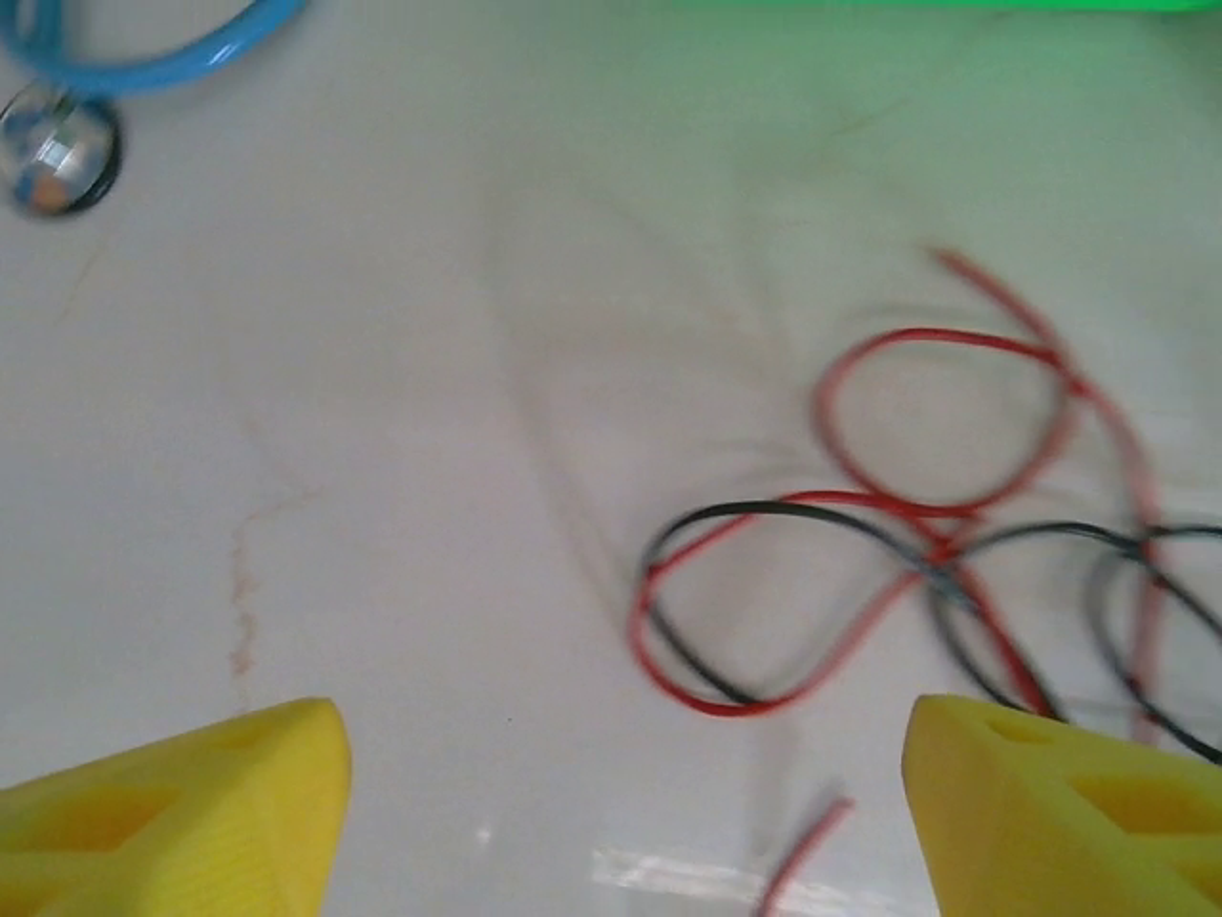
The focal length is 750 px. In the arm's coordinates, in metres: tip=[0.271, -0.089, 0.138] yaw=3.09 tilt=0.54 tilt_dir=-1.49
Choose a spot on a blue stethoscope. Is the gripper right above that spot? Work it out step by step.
Blue stethoscope: at (62, 134)
Going straight down, the gripper lands at: (660, 615)
Error right in the picture ~ -0.188 m
Error up in the picture ~ 0.154 m
Picture right, in the arm's axes = (cos(yaw), sin(yaw)) = (cos(3.09), sin(3.09)) = (-0.999, 0.052)
Picture up, in the arm's axes = (-sin(yaw), cos(yaw)) = (-0.052, -0.999)
Move = error right * picture right + error up * picture up = -0.188 * (-0.999, 0.052) + 0.154 * (-0.052, -0.999) = (0.180, -0.164) m
New position = tip + move = (0.271, -0.089) + (0.180, -0.164) = (0.451, -0.253) m
Length of the move = sqrt(0.180**2 + (-0.164)**2) = 0.244 m
Lined up (within 0.02 m)? 0.244 >= 0.02, so no
